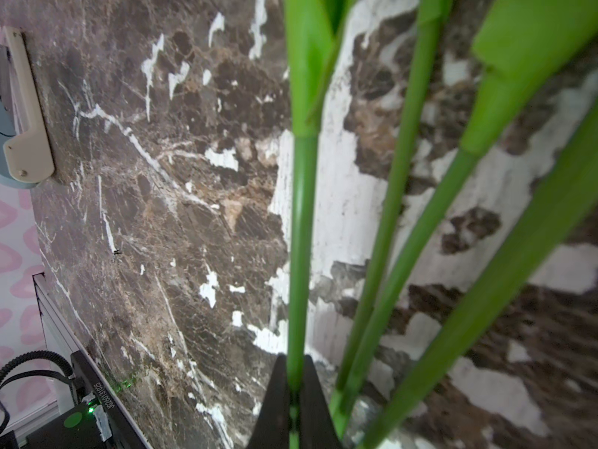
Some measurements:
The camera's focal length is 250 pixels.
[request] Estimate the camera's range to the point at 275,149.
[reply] It's 0.099 m away.
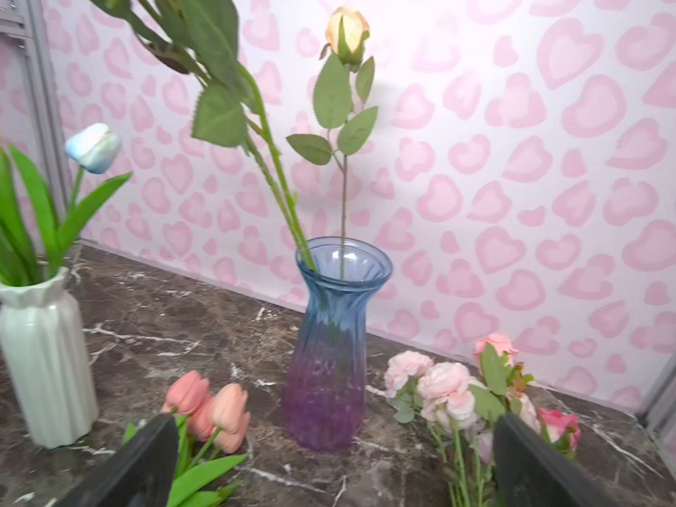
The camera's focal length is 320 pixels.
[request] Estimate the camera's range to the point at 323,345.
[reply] It's 0.344 m away.
